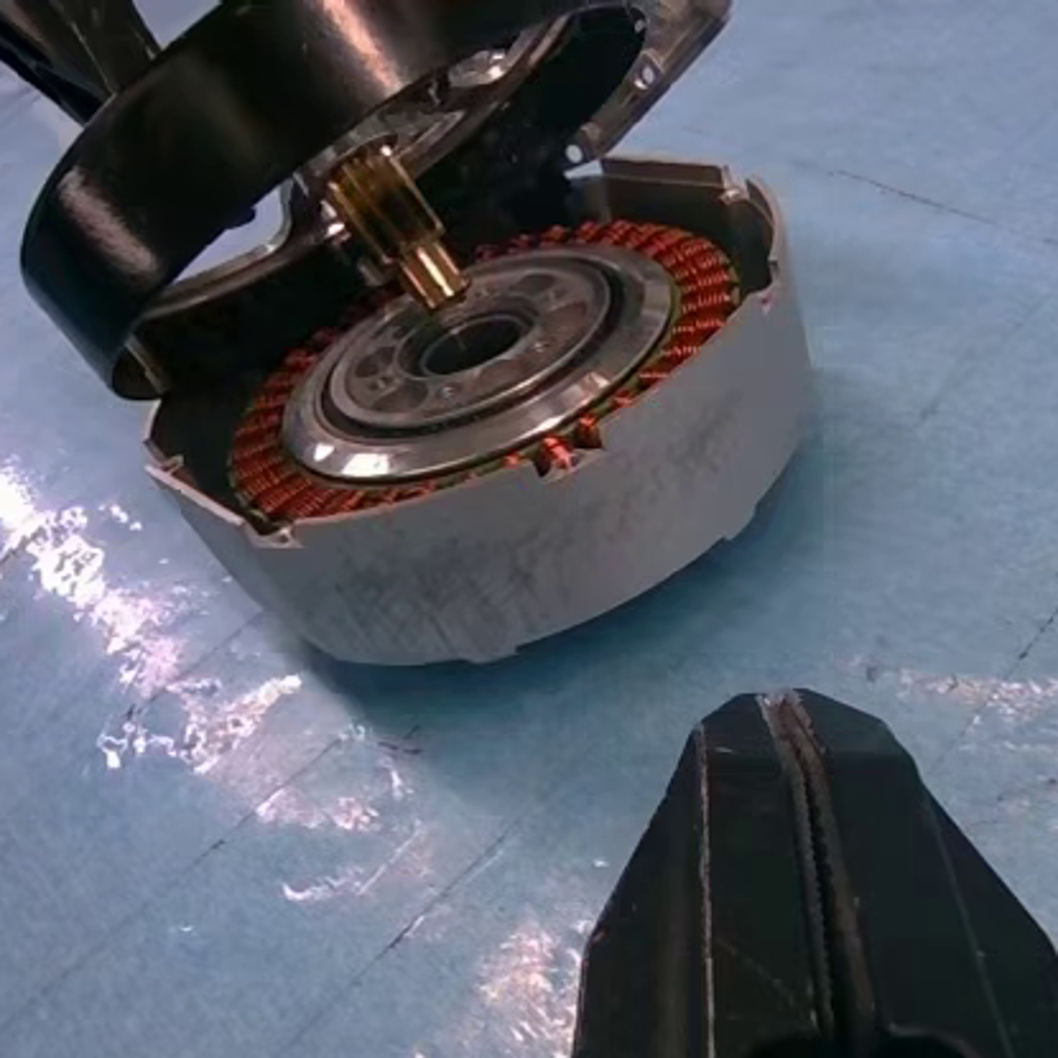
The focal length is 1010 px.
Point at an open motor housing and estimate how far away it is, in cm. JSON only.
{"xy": [506, 500], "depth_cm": 12.0}
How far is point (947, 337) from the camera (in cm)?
16.8
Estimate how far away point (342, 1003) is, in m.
0.116
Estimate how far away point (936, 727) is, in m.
0.120
